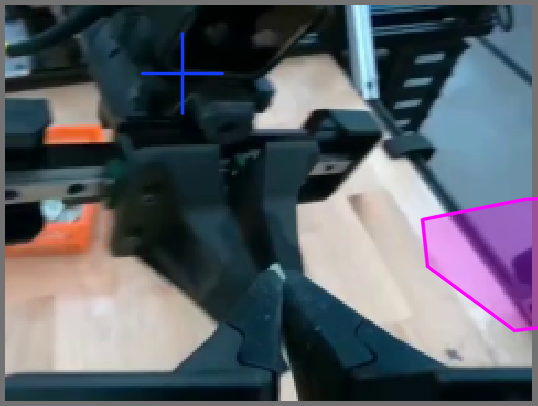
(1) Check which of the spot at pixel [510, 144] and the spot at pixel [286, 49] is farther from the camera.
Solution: It's the spot at pixel [510, 144].
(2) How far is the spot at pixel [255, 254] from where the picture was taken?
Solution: The spot at pixel [255, 254] sits about 141 mm away.
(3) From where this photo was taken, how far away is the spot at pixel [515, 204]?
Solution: Looks like 1532 mm.
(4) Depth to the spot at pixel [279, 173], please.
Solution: Roughly 145 mm from the viewpoint.
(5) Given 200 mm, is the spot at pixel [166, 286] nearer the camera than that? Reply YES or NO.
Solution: NO
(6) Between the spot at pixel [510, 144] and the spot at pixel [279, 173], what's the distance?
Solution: It's about 1917 mm.
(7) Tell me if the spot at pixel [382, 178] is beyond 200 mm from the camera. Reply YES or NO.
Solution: YES
